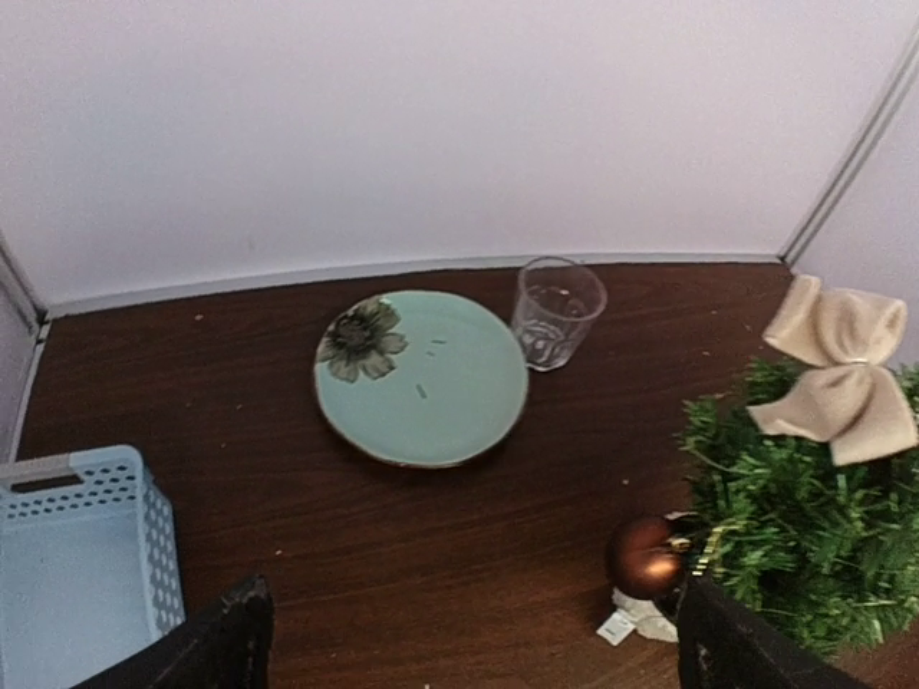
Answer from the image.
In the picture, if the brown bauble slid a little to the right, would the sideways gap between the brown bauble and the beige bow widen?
no
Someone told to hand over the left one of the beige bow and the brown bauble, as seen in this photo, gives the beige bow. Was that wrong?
yes
